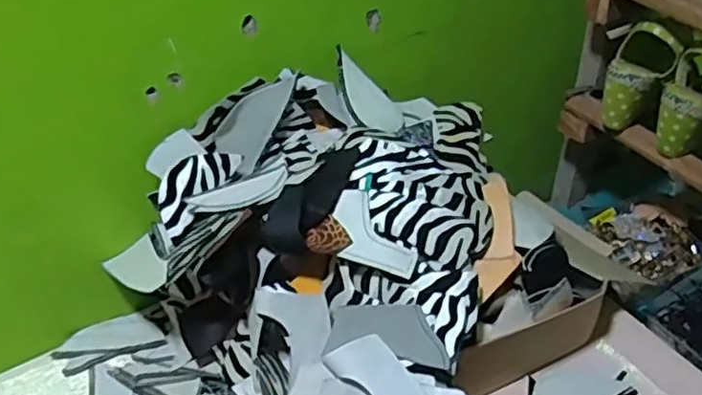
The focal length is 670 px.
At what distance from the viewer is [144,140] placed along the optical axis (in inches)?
27.28

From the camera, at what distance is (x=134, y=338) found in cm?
76.3

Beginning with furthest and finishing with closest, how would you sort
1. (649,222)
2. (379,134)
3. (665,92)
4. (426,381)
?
(649,222)
(665,92)
(379,134)
(426,381)

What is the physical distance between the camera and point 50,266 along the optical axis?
2.425 feet

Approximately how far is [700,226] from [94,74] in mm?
990

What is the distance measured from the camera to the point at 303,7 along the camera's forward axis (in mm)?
709

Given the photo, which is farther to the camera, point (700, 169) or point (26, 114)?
point (700, 169)

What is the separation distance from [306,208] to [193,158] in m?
0.141

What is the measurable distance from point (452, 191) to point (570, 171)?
0.527 meters

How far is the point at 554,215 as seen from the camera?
0.896 meters

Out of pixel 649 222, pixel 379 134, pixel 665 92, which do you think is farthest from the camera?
pixel 649 222

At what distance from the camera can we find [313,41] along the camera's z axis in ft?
2.422

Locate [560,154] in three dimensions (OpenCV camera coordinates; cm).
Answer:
(35.0, -7.2, 107.3)

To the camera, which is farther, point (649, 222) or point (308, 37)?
point (649, 222)

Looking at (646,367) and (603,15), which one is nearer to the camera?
(646,367)

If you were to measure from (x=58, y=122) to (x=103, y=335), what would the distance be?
24.9cm

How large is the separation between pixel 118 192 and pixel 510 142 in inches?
22.57

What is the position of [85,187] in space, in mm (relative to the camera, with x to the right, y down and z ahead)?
(-262, -9, 707)

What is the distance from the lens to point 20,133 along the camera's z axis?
650mm

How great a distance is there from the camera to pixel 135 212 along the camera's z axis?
0.738 m

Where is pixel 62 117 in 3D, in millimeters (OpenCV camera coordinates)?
(-263, -74, 656)

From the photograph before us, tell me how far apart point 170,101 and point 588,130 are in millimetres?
584

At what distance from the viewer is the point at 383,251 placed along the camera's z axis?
0.607 metres
